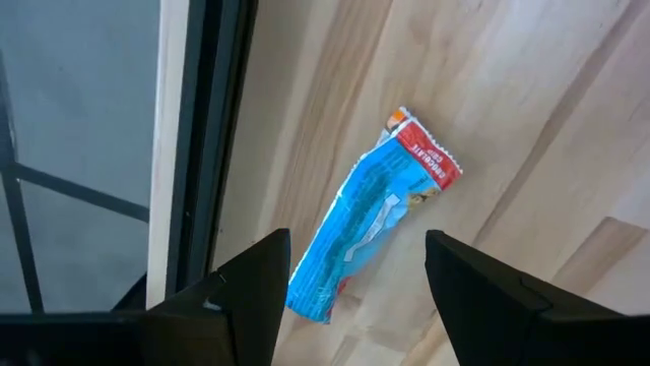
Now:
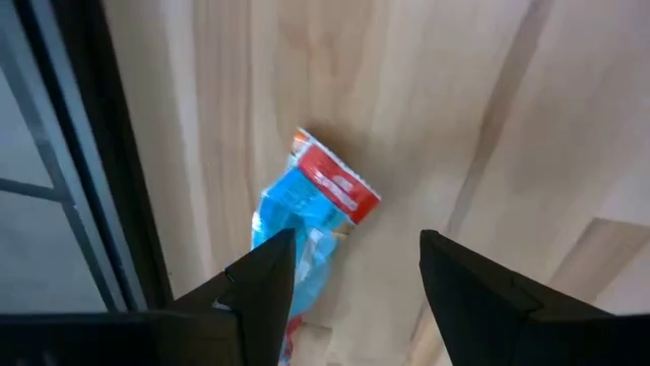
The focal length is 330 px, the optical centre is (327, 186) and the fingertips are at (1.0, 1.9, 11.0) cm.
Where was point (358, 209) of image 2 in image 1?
[446, 178]
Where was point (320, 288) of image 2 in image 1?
[373, 253]
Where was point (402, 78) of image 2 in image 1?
[494, 82]
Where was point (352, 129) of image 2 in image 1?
[442, 116]
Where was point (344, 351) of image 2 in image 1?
[366, 323]
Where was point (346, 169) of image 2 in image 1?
[437, 146]
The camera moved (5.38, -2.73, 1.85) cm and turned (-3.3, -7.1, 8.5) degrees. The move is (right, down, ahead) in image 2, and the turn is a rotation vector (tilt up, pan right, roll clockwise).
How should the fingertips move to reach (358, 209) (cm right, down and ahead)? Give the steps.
In image 1: (446, 178)
Lens distortion: small
With the camera's turn undone = (446, 178) rotated by (3.3, 7.1, -8.5) degrees = (491, 136)
Shift in x = 491 - 358 = 133 px
Pixels from centre = 491 - 327 = 164 px
Depth = (focal length · move right - pixels from centre · move ahead) / shift = (330 · 5.38 - 164 · 1.85) / 133 = (1775.4 - 303.4) / 133 = 1472 / 133 = 11.1 cm
Right of the camera = (x - centre x) · depth / focal length = (358 - 327) · 11.1 / 330 = 1.0 cm
Down from the camera = (y - centre y) · depth / focal length = (209 - 186) · 11.1 / 330 = 0.8 cm
From the fingertips = (right, down, depth) - fingertips = (1.0, 0.8, 11.1) - (1.0, 1.9, 11.0) = (0.0, -1.1, 0.1) cm
Between the fingers? maybe
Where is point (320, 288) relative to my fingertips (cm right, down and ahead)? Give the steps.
In image 1: (373, 253)
Lens distortion: small
With the camera's turn undone = (373, 253) rotated by (3.3, 7.1, -8.5) degrees = (423, 224)
Shift in x = 423 - 320 = 103 px
Pixels from centre = 423 - 327 = 96 px
Depth = (focal length · move right - pixels from centre · move ahead) / shift = (330 · 5.38 - 96 · 1.85) / 103 = (1775.4 - 177.6) / 103 = 1597.8 / 103 = 15.5 cm
Right of the camera = (x - centre x) · depth / focal length = (320 - 327) · 15.5 / 330 = -0.3 cm
Down from the camera = (y - centre y) · depth / focal length = (288 - 186) · 15.5 / 330 = 4.8 cm
From the fingertips = (right, down, depth) - fingertips = (-0.3, 4.8, 15.5) - (1.0, 1.9, 11.0) = (-1.3, 2.9, 4.5) cm
Between the fingers? no
